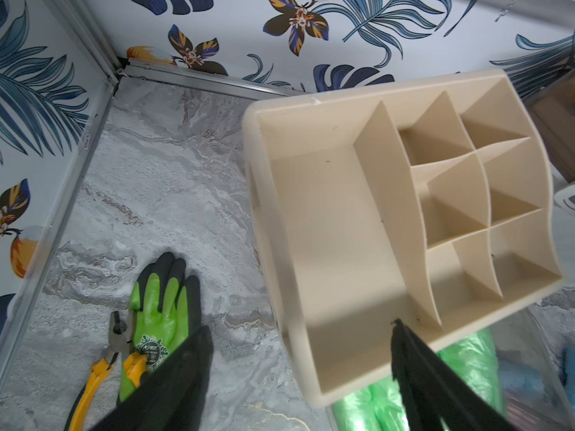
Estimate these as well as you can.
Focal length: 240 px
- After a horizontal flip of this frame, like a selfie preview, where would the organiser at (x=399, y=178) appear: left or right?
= left
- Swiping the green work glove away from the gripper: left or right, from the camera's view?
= left
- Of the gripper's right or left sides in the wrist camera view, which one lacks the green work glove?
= right
